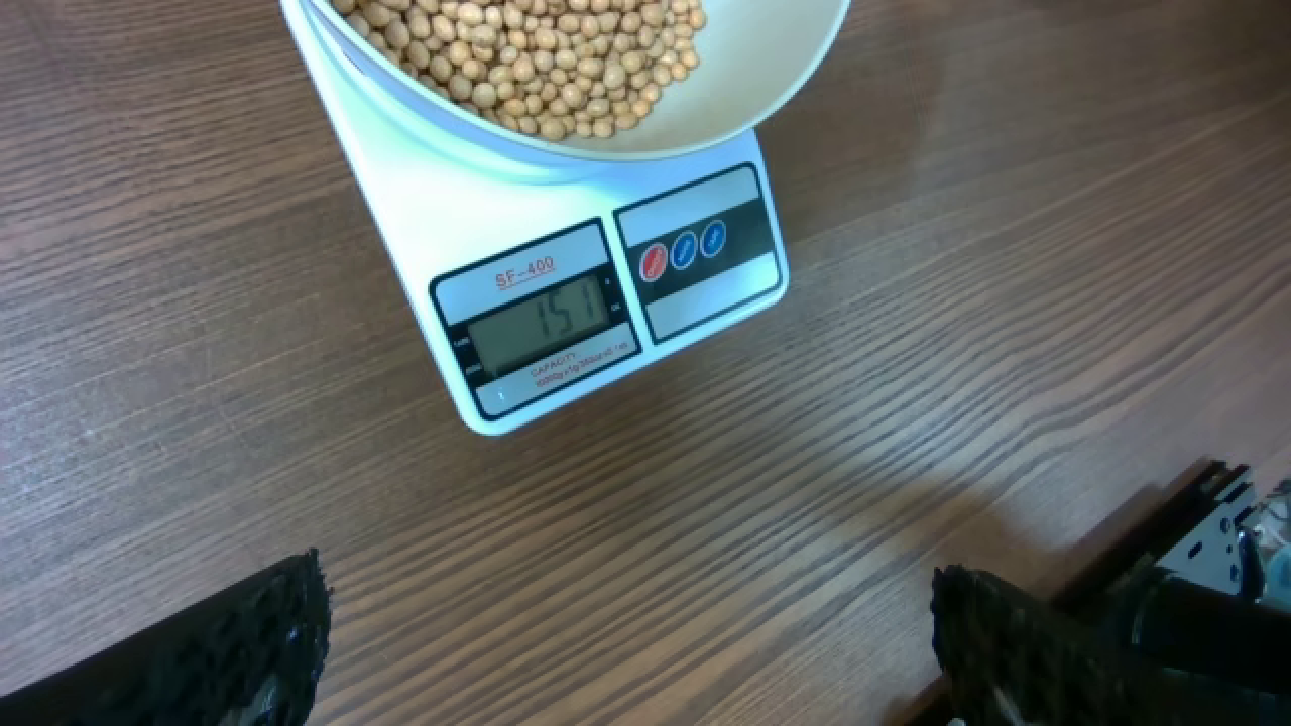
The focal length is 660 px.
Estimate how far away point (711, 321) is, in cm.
27.4
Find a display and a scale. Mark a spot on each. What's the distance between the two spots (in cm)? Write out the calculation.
Display: pixel (545, 323), depth: about 24.3 cm
Scale: pixel (571, 275), depth: about 24.3 cm
Gap across the image: about 2.0 cm
Depth gap = 24.3 - 24.3 = 0.0 cm
Straight-line distance = sqrt(gap across the image^2 + depth gap^2) = sqrt(2.0^2 + 0.0^2) = 2.0 cm
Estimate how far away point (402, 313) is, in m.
0.238
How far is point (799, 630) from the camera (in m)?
0.323
